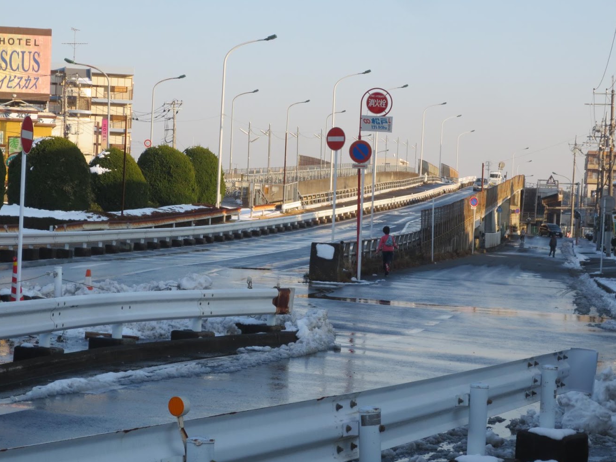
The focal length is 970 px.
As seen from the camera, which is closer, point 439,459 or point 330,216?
point 439,459

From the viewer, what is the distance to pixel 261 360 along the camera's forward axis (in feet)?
37.6

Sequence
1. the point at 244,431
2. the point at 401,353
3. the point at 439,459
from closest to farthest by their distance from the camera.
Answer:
the point at 244,431 < the point at 439,459 < the point at 401,353

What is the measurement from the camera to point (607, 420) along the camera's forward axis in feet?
25.5

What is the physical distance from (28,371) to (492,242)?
7161cm

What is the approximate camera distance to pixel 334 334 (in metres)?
13.4

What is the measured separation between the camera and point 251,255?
117 ft

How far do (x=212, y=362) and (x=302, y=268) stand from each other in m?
19.3

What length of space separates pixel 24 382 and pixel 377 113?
64.3 feet

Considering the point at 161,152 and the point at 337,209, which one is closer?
the point at 161,152

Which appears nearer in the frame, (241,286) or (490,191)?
(241,286)

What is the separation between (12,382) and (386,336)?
267 inches

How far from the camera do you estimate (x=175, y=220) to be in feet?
146

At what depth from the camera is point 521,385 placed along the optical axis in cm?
697

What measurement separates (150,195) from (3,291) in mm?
40445

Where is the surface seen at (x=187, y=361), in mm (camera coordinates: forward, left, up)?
(10860, 1345, -1463)

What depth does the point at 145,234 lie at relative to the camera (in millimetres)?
36117

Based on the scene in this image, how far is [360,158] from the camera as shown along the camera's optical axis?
24582mm

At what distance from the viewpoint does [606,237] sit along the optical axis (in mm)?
58436

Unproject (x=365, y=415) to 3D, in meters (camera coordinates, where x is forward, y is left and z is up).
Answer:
(4.94, -0.29, -0.93)

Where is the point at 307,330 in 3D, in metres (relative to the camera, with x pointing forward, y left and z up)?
(13.07, 0.01, -1.33)

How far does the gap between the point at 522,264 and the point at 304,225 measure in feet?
65.5

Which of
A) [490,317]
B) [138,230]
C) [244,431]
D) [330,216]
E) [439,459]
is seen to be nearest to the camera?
[244,431]
